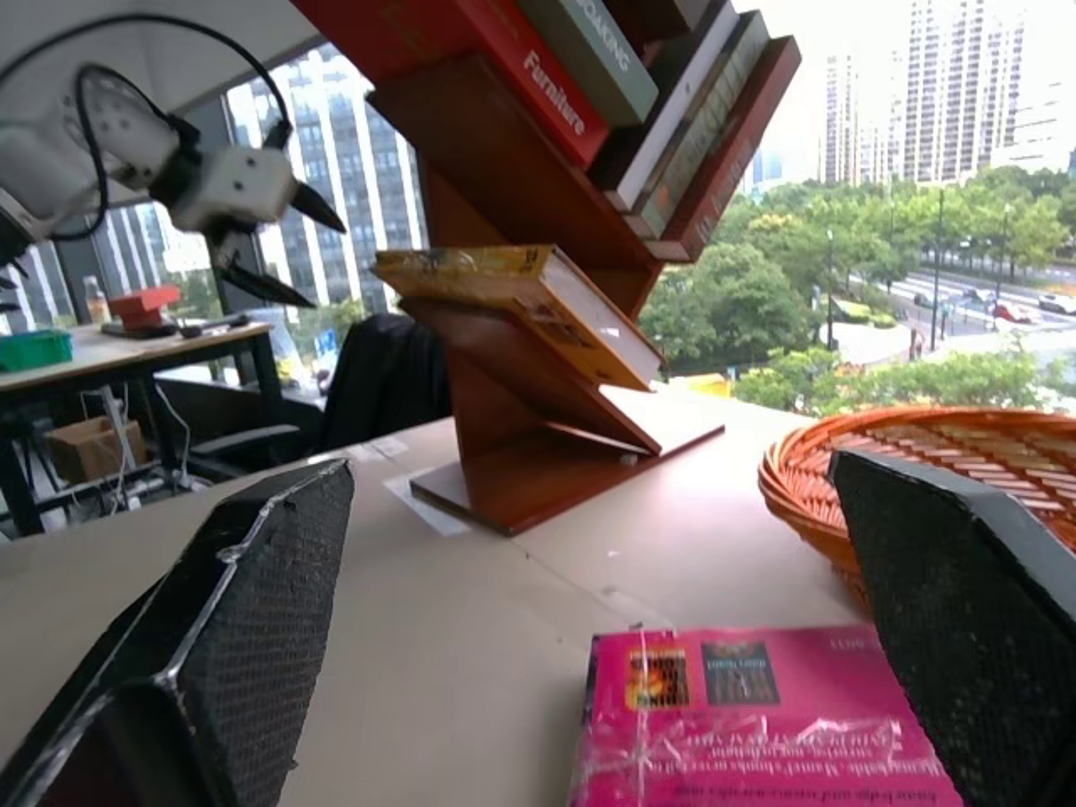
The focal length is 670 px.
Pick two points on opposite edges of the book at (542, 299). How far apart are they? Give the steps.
Physical size: about 19.7 cm
Opposite edges: (432, 250), (656, 351)
Size in pixels = sqrt((656 - 432)^2 + (351 - 250)^2) = 246 px
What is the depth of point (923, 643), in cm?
7.9
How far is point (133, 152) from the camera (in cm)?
43.7
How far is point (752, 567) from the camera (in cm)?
44.9
